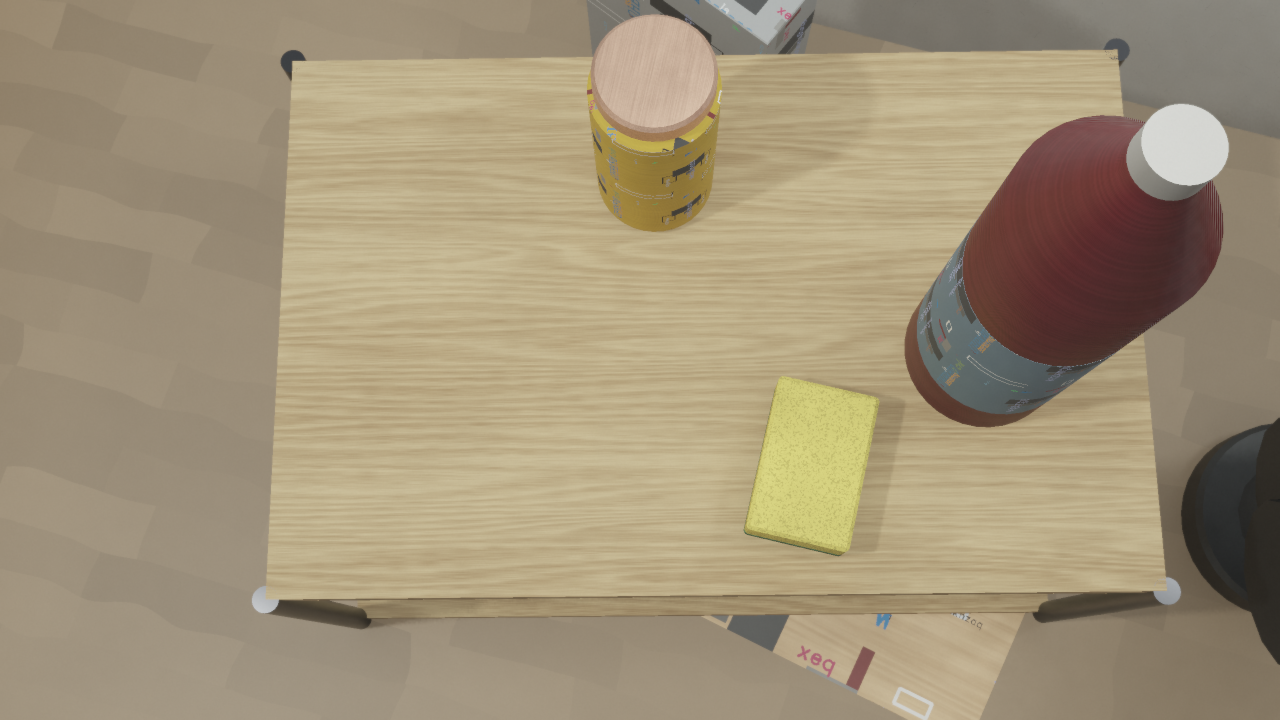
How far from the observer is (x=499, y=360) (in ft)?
2.59

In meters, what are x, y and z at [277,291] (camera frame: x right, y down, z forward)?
(-0.276, -0.052, 1.062)

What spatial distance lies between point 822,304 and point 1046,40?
890 mm

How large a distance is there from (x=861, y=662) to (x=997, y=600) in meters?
0.11

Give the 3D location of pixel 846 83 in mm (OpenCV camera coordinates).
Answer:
(122, -163, 823)

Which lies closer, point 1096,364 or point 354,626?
point 1096,364

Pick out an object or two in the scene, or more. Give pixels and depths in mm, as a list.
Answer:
- sponge (812, 466): 742 mm
- bottle (1070, 262): 536 mm

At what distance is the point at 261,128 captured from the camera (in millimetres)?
1092

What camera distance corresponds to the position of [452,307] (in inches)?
31.34

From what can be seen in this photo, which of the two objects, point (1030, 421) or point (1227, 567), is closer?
point (1030, 421)

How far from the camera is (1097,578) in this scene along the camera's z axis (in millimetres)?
757

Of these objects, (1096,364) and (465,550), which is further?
(465,550)

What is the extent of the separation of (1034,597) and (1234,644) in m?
0.15

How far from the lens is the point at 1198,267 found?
1.773 ft

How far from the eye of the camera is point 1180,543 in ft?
3.31

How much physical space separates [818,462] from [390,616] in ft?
1.28

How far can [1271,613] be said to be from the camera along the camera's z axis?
87.3 centimetres

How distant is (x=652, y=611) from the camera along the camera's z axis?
98.9 cm
